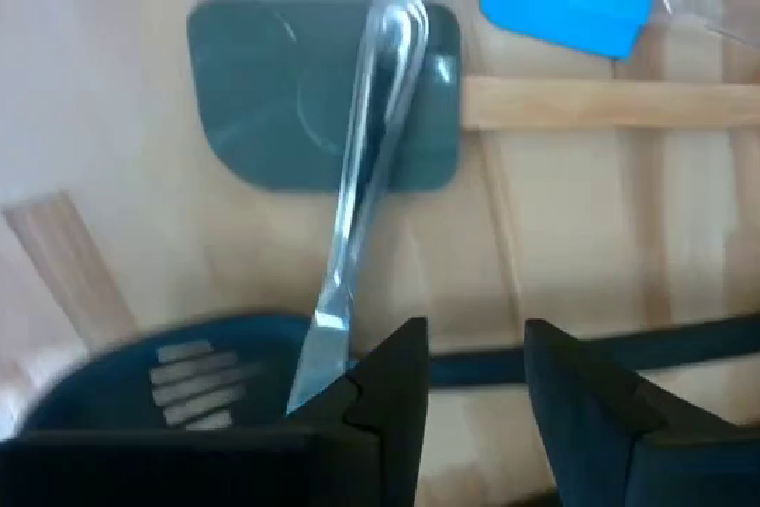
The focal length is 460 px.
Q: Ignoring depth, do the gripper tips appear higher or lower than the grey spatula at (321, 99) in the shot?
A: Lower.
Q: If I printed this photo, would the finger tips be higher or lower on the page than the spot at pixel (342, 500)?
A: Higher.
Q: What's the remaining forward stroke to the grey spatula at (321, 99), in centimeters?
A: 6.4 centimeters.
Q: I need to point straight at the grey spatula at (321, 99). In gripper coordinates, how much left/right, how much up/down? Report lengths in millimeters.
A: 49 millimeters to the left, then 53 millimeters up.
